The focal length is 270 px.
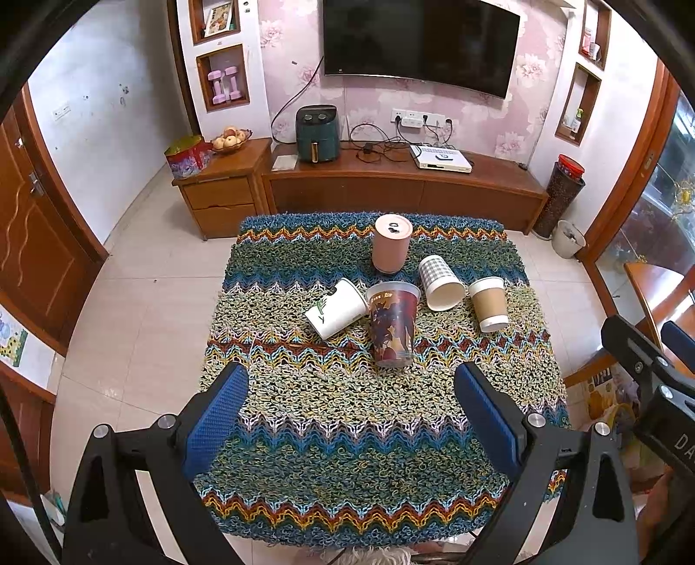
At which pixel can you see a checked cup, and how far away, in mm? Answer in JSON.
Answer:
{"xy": [439, 282], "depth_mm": 419}

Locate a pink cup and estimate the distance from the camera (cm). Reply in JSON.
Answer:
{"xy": [391, 250], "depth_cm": 45.3}

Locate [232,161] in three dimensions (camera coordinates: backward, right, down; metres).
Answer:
(-1.167, -0.600, -0.663)

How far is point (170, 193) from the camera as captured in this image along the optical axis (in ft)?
6.08

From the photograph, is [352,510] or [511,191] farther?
[511,191]

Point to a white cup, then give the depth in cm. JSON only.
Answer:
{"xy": [338, 308], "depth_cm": 40.1}

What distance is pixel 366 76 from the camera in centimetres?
113.9

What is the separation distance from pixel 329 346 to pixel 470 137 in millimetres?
1683

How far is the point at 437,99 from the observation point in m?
1.22

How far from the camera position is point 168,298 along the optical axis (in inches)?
49.14

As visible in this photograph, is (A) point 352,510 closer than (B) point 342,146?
Yes

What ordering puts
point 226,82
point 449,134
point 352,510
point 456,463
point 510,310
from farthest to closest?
1. point 449,134
2. point 226,82
3. point 510,310
4. point 456,463
5. point 352,510

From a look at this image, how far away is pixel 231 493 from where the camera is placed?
0.933 ft

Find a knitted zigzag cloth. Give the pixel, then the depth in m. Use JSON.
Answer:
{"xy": [347, 434], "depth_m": 0.348}

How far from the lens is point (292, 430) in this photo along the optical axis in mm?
351

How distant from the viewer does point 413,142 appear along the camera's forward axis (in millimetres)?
1488

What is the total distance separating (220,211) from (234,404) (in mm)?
1477

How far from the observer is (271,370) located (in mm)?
402

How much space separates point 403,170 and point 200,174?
1.06 metres

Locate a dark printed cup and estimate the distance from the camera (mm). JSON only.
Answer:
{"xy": [393, 324], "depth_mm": 374}

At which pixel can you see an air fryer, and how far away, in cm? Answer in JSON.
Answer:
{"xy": [317, 134], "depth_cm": 116.6}

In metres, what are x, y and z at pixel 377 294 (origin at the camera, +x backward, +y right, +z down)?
(-0.403, 0.043, 0.005)

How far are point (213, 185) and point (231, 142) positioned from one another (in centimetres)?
25.2
